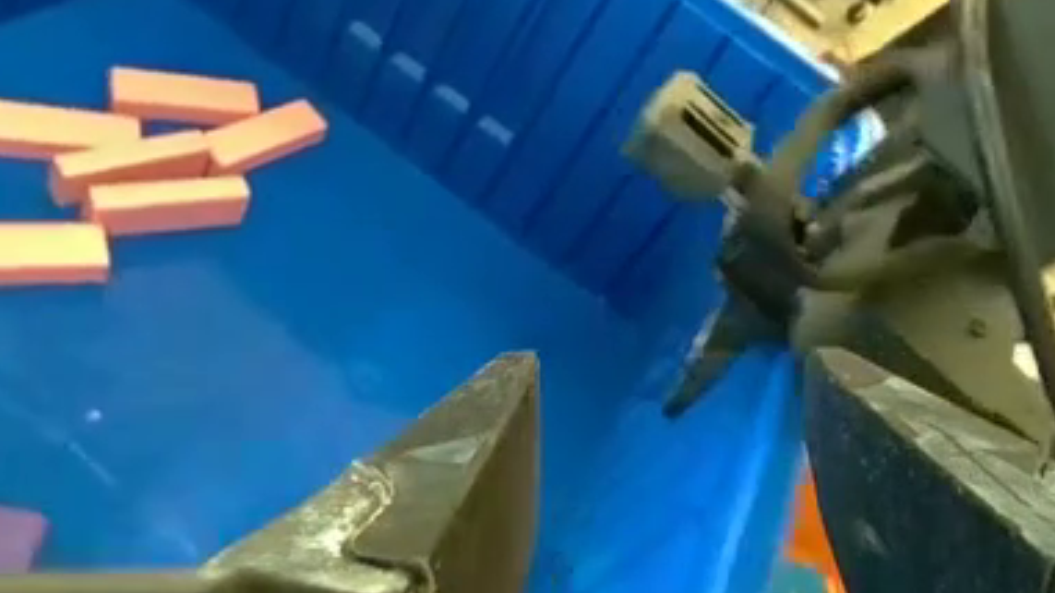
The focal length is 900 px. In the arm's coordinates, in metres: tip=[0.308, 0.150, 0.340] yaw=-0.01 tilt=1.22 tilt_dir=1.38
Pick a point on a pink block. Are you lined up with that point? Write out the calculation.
Pink block: pixel (142, 206)
Spot straight below the gripper: below the image
Gap right in the image ≈ -0.110 m
Gap up in the image ≈ 0.203 m
Image right, in the arm's axes = (cos(yaw), sin(yaw)) = (cos(-0.01), sin(-0.01)) = (1.000, -0.010)
Image up, in the arm's axes = (-sin(yaw), cos(yaw)) = (0.010, 1.000)
Move = gap right × image right + gap up × image up = -0.110 × (1.000, -0.010) + 0.203 × (0.010, 1.000) = (-0.108, 0.204) m
Target = tip + move = (0.308, 0.150) + (-0.108, 0.204) = (0.200, 0.354) m
Length of the move = √((-0.108)² + 0.204²) = 0.231 m
Lined up (within 0.02 m)? 0.231 ≥ 0.02, so no
